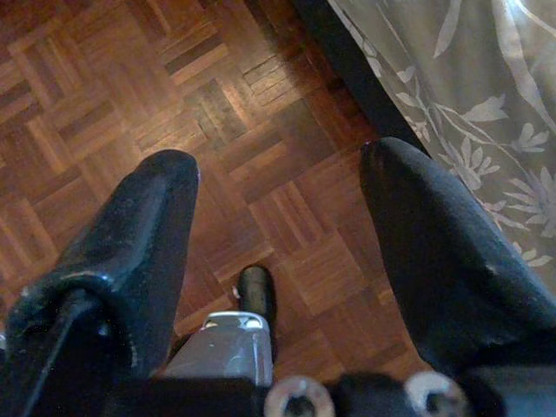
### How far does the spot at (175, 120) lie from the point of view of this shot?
27 inches

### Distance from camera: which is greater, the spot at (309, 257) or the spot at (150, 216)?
the spot at (309, 257)

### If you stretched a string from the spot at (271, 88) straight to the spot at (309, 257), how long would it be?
13 inches

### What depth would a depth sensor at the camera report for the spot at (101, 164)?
27 inches

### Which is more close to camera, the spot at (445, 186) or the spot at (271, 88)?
the spot at (445, 186)

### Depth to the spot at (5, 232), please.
28 inches

